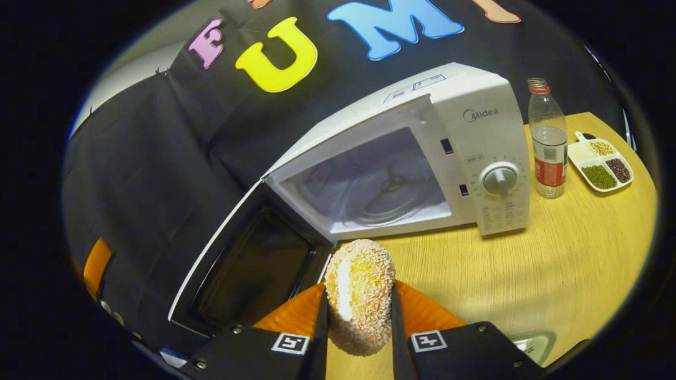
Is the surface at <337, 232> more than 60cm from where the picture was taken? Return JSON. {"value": false}
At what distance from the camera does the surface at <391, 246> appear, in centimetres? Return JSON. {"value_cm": 35.8}
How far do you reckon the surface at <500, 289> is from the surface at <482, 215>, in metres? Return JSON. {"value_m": 0.126}
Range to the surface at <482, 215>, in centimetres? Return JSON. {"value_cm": 21.8}
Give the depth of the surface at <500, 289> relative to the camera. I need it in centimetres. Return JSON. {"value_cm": 16.9}
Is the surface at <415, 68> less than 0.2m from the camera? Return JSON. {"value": false}
